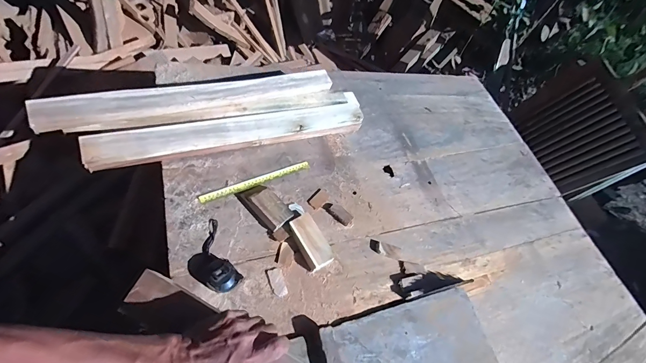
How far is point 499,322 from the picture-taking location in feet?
2.73

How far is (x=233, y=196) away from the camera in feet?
2.57

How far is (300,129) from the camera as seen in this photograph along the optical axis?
35.42 inches

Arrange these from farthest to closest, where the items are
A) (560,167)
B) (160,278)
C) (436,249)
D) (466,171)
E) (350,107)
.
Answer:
1. (560,167)
2. (466,171)
3. (350,107)
4. (436,249)
5. (160,278)

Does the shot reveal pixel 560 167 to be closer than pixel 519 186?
No

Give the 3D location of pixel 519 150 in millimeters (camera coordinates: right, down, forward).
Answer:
(785, -123, 1290)

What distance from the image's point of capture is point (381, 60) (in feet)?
8.47

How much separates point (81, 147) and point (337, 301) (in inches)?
24.89

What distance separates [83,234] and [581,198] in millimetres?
2677

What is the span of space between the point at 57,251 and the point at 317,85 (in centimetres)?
103.4

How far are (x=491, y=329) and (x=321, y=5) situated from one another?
7.992 ft

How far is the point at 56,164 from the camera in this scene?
1.18m

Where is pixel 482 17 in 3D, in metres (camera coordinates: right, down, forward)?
(1.169, -1.204, 2.374)

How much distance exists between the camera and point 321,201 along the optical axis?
854mm

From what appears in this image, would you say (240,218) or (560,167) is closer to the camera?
(240,218)

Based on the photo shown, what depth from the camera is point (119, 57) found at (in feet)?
5.38

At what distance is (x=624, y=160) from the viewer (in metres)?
1.80

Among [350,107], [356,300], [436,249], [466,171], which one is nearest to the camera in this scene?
[356,300]

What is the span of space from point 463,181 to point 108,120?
102.0 cm

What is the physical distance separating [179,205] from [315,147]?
0.41 metres

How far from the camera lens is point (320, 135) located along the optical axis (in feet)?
3.22

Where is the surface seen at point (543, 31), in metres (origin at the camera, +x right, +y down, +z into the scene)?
(1.528, -1.043, 2.248)
